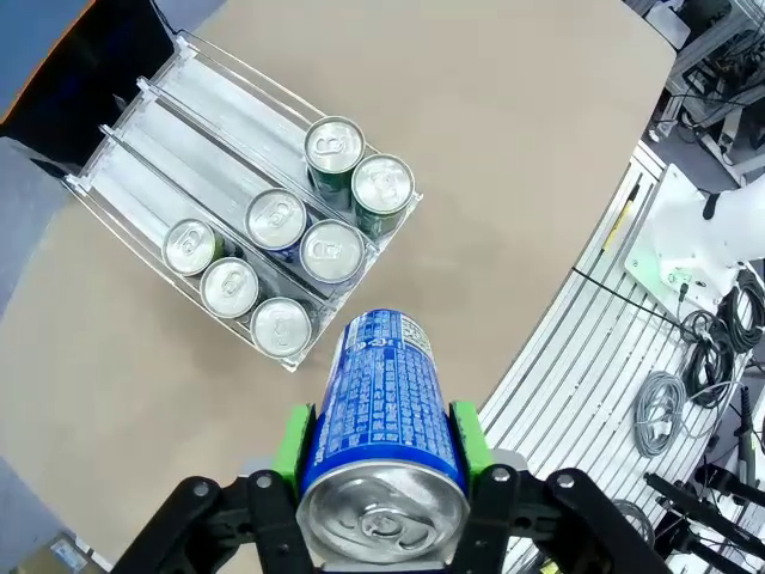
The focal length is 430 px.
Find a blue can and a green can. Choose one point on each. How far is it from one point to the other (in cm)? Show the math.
Blue can: at (277, 220), depth ≈ 33.8 cm
Green can: at (384, 179), depth ≈ 34.6 cm
Difference across the image ≈ 9.3 cm
Depth difference = 34.6 - 33.8 = 0.8 cm
Distance = √(difference across the image² + depth difference²) = √(9.3² + 0.8²) = 9.3 cm
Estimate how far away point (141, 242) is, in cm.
46.3
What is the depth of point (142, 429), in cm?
45.4
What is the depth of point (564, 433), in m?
0.63
